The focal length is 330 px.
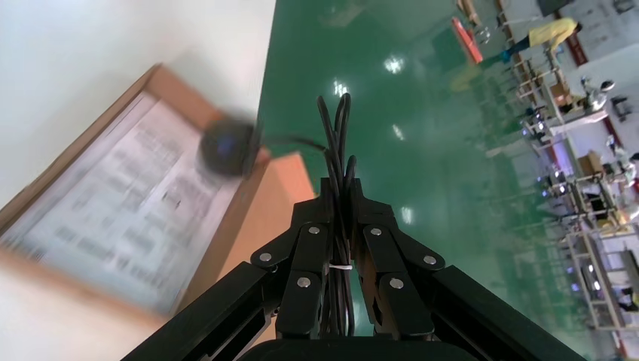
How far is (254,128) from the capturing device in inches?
18.51

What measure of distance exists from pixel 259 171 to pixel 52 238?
233 millimetres

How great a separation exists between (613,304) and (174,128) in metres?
4.403

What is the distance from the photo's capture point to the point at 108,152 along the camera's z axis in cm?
33.6

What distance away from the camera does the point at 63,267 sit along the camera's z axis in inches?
11.09

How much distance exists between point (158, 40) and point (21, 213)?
25.2 centimetres

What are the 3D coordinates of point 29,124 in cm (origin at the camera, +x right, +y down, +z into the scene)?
(-26.7, -5.5, 29.8)

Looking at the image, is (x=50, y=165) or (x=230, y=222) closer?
(x=50, y=165)

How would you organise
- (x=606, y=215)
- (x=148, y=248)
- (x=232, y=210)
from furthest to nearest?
1. (x=606, y=215)
2. (x=232, y=210)
3. (x=148, y=248)

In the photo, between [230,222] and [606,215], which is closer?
[230,222]

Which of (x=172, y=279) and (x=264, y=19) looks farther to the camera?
(x=264, y=19)

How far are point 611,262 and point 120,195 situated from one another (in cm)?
463.3

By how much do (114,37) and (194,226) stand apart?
0.777ft

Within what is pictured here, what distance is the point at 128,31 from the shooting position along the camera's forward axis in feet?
1.270

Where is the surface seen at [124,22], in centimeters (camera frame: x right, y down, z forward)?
(-23.4, -19.2, 38.8)

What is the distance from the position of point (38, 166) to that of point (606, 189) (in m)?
4.950

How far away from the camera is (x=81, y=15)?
358 millimetres

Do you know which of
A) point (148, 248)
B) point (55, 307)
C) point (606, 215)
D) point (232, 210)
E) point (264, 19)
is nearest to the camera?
point (55, 307)

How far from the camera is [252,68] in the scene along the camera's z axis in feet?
1.642

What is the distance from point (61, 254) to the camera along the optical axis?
28.3 centimetres

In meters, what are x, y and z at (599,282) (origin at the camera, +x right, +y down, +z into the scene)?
(2.883, 1.023, 3.375)

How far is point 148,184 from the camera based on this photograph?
1.149 ft

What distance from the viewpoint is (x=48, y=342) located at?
0.857ft
